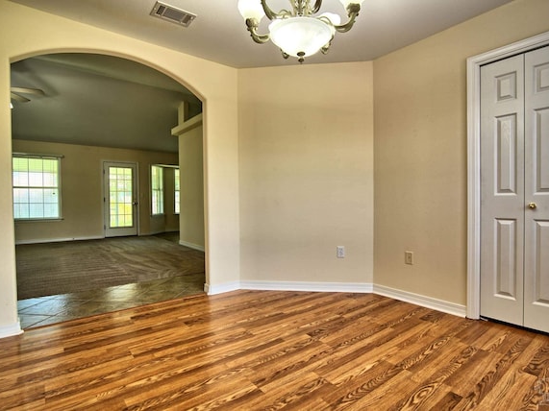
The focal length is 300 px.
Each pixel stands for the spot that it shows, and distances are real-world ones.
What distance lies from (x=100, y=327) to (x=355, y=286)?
2476 mm

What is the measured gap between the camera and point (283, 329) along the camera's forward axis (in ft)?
7.75

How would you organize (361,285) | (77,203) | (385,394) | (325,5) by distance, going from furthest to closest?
(77,203), (361,285), (325,5), (385,394)

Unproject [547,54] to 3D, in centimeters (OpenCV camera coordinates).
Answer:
(197, -109, 210)

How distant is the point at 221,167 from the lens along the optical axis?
3.41 m

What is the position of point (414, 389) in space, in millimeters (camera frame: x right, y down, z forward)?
(760, 995, 1591)

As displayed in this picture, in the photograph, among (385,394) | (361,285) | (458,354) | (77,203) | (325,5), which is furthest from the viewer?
(77,203)

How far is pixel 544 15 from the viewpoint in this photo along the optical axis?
2.09m

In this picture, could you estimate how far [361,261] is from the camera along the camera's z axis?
3.30m

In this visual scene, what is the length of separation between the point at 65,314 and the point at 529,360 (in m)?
3.64

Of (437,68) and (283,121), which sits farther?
(283,121)

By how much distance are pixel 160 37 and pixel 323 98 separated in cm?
173

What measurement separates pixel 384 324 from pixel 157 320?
1.93 m

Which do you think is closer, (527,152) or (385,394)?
(385,394)

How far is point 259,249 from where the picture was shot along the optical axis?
11.5 ft

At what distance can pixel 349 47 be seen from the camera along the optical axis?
2928mm

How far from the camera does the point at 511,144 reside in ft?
7.49

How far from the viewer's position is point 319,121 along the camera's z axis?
3.32 m

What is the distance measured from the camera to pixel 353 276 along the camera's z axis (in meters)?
3.32

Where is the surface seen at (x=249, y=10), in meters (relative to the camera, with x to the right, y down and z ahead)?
(-0.14, -1.07, 1.63)

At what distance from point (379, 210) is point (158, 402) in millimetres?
2586

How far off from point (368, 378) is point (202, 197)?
5.12 meters
